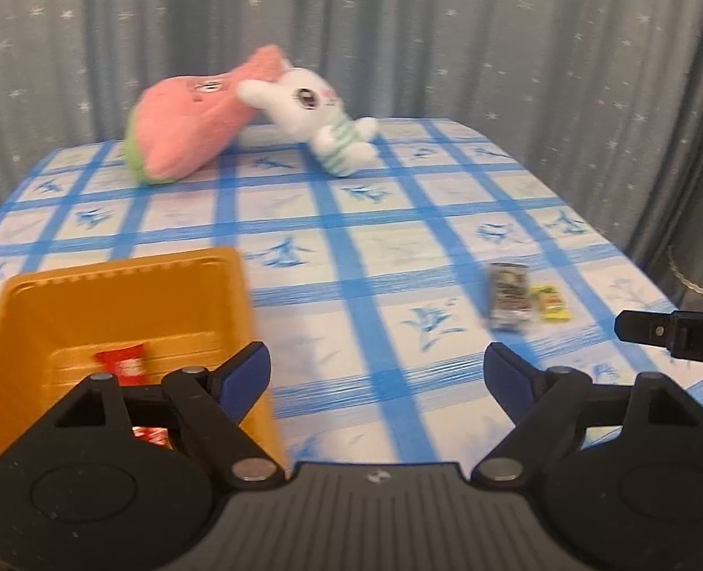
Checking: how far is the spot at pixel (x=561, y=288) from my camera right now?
40.1 cm

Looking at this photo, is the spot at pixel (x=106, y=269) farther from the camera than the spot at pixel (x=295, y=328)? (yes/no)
no

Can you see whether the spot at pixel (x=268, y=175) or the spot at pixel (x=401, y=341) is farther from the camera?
the spot at pixel (x=268, y=175)

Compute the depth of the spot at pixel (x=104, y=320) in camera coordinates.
30.6 cm

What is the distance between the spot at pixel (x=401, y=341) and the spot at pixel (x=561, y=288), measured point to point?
18.9 cm

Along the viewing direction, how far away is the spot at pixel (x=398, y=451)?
27.1 cm

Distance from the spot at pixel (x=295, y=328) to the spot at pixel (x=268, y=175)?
28.2 cm

